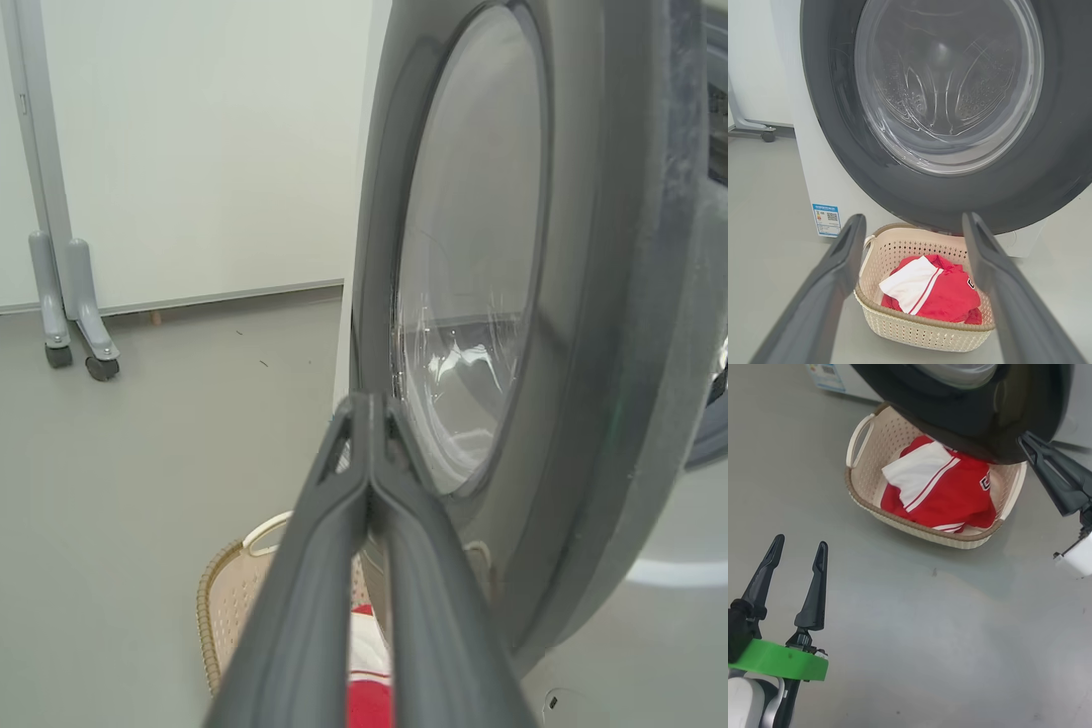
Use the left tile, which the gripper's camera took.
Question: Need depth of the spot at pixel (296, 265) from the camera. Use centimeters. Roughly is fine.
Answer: ~140 centimeters

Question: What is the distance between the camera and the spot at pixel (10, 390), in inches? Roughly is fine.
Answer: ~39 inches

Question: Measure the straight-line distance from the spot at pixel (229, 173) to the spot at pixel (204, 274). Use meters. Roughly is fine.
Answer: ~0.25 meters

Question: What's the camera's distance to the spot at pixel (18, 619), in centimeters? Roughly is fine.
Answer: ~54 centimeters

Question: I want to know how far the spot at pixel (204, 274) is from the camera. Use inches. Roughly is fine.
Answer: ~50 inches

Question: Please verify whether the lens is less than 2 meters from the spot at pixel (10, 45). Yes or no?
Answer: yes

